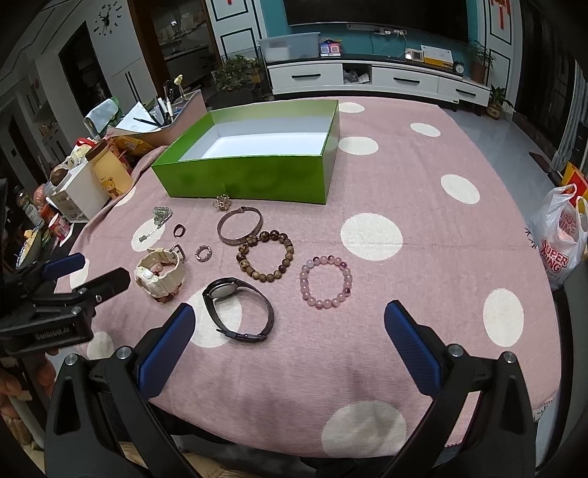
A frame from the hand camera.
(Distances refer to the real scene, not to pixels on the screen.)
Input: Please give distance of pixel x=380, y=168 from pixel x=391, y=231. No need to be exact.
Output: ~13 cm
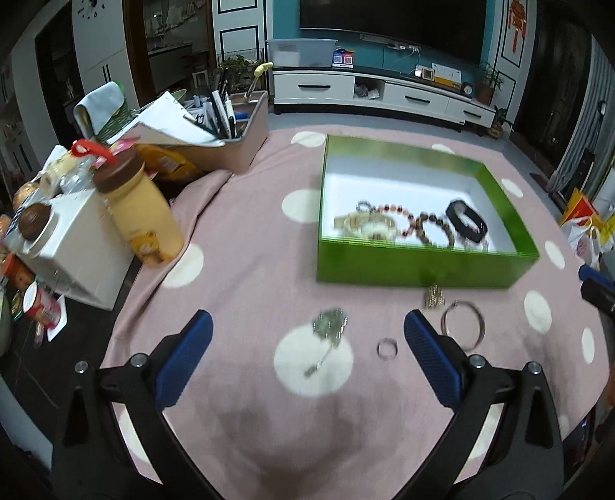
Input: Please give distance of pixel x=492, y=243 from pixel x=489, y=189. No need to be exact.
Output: ~9 cm
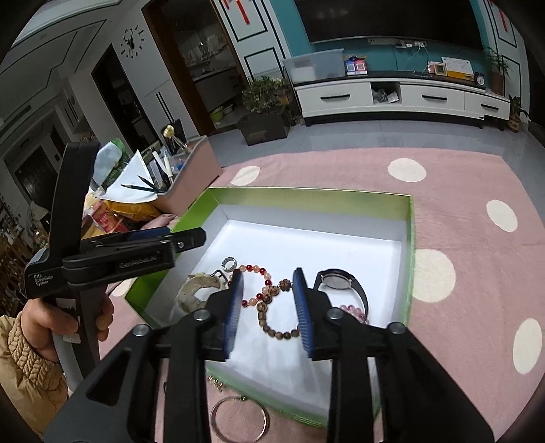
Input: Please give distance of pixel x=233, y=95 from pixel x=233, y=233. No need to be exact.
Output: ~366 cm
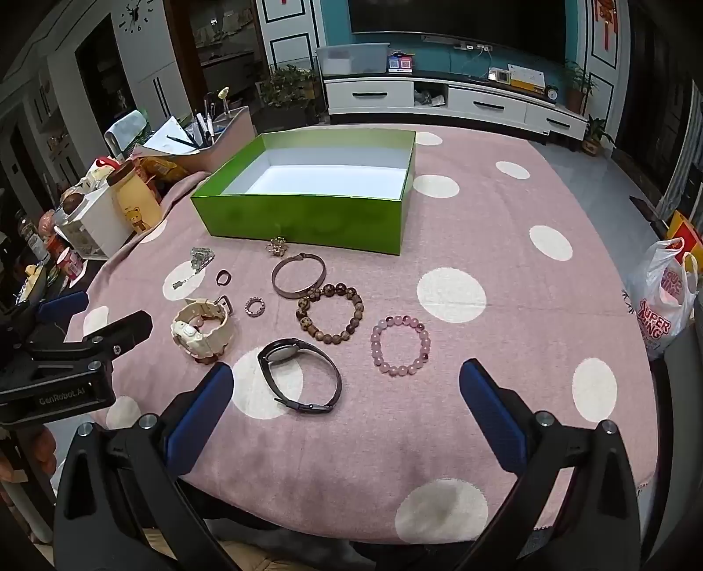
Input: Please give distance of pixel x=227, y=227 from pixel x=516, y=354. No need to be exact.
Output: ~37 cm
